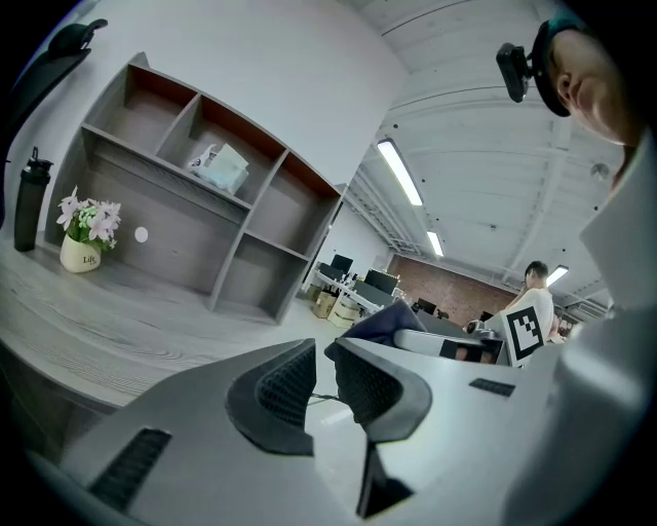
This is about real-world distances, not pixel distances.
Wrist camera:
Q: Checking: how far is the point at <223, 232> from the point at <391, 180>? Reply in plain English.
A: A straight line from the point at <223, 232> to the point at <391, 180> would be 9.3 feet long.
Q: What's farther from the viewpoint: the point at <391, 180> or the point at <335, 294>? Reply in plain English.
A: In this photo, of the point at <391, 180> and the point at <335, 294>, the more distant one is the point at <335, 294>.
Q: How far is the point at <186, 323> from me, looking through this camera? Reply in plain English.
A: The point at <186, 323> lies at roughly 1.0 feet from the camera.
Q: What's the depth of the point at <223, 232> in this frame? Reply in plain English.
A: The picture puts the point at <223, 232> at a depth of 1.5 feet.
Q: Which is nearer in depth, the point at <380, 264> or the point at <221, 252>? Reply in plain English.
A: Depth-wise, of the point at <380, 264> and the point at <221, 252>, the nearer is the point at <221, 252>.
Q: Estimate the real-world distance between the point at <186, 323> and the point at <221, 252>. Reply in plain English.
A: The distance of the point at <186, 323> from the point at <221, 252> is about 0.9 feet.
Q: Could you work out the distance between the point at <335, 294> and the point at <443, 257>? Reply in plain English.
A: Between the point at <335, 294> and the point at <443, 257>, the distance is 12.1 feet.
